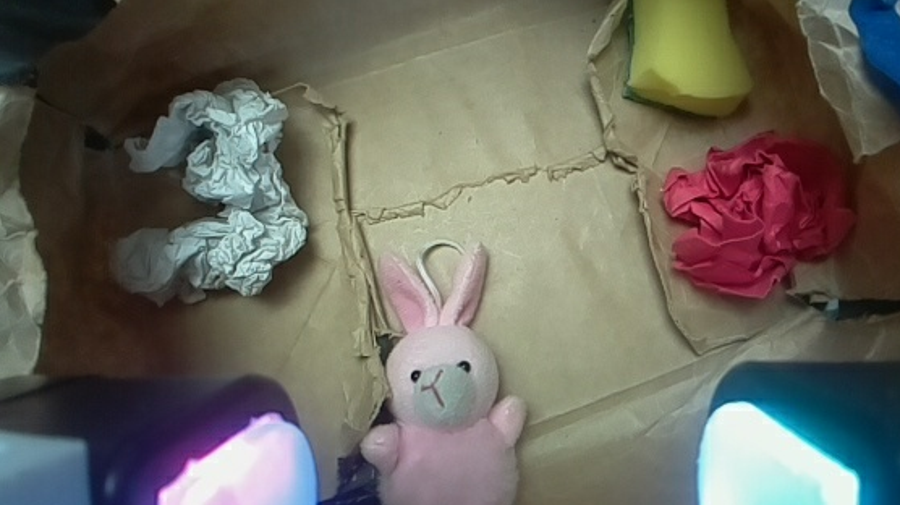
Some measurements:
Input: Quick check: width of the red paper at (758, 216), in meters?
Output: About 0.055 m across.
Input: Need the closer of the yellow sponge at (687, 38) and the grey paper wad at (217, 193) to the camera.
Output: Pretty sure it's the grey paper wad.
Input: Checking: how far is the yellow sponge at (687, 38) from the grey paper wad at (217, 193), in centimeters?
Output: It's about 17.0 cm.
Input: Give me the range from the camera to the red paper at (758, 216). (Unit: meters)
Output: Around 0.174 m.
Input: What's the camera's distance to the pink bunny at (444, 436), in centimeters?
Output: Roughly 16.4 cm.
